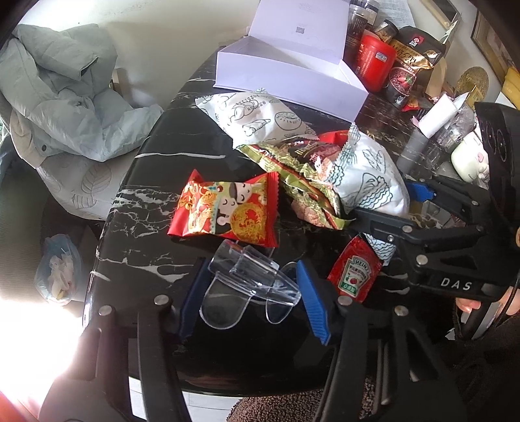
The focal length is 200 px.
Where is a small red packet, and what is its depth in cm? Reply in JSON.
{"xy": [230, 210], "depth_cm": 12.5}
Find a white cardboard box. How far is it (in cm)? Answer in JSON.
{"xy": [289, 55], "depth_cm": 35.7}
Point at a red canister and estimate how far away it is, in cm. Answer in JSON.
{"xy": [376, 57], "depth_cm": 31.8}
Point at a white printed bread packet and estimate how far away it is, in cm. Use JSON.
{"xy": [363, 175], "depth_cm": 11.6}
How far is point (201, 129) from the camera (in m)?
0.200
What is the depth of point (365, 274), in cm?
13.0
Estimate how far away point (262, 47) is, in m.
0.351
